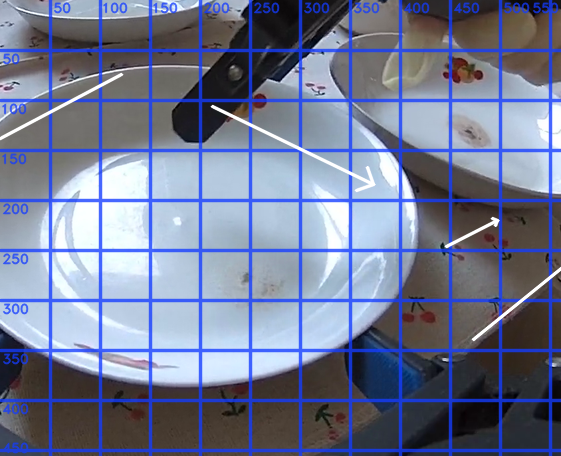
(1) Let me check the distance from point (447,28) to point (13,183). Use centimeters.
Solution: ~18.4 cm
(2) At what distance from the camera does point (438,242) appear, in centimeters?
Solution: ~21.7 cm
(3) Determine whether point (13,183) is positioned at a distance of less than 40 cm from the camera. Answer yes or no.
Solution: yes
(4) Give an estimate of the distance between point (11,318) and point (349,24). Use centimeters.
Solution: ~34.9 cm
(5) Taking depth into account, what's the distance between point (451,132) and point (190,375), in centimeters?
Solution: ~22.7 cm
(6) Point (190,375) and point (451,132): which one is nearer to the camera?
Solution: point (190,375)
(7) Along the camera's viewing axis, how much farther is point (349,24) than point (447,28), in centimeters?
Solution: ~20.6 cm
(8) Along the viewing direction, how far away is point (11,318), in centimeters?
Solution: ~12.3 cm
